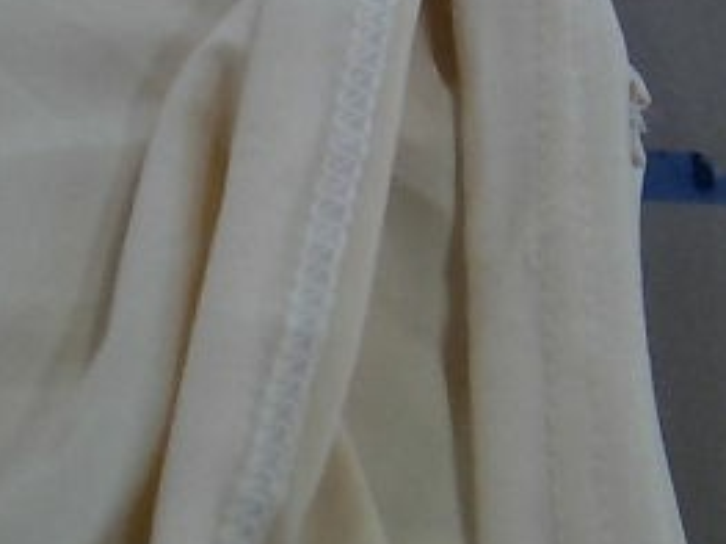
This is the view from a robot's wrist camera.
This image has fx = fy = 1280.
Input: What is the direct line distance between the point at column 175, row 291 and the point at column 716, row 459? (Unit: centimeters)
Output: ~9.3 centimeters.
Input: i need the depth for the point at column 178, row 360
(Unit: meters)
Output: ~0.182 meters.
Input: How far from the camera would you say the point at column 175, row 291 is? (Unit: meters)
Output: ~0.186 meters.
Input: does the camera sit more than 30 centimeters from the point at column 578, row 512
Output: No.
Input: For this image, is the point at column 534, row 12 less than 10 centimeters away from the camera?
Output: No.
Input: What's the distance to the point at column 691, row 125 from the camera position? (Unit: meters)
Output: ~0.241 meters.
